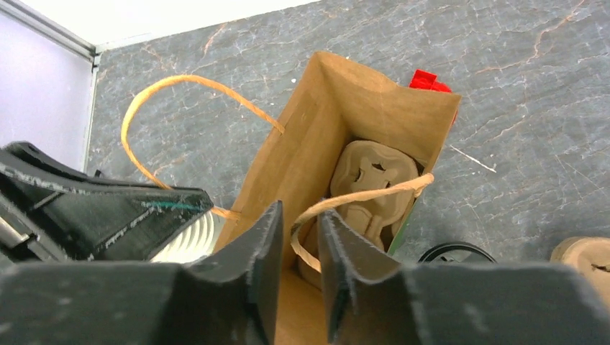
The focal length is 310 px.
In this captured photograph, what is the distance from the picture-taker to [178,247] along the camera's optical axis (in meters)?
0.349

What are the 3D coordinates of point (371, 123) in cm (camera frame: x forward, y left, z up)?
(33.4, -7.3, 5.4)

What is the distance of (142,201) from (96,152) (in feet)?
1.868

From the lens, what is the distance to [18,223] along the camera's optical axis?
158 mm

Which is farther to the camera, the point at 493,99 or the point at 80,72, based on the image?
the point at 80,72

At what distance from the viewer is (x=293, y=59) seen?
1.804 ft

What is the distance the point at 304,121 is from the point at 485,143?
1.010ft

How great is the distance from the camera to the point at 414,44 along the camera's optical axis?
49.0 centimetres

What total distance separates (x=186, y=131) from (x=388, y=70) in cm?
37.9

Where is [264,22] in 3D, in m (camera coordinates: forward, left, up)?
(0.583, 0.074, 0.285)

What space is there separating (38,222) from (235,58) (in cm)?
48.9

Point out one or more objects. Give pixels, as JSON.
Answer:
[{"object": "pulp carrier", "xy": [370, 183]}]

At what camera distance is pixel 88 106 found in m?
0.699

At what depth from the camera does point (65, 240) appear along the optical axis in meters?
0.173

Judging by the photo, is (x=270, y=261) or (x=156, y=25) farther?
(x=156, y=25)

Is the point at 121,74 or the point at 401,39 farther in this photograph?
the point at 121,74

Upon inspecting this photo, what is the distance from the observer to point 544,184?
15.94 inches

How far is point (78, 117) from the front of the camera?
0.715 metres
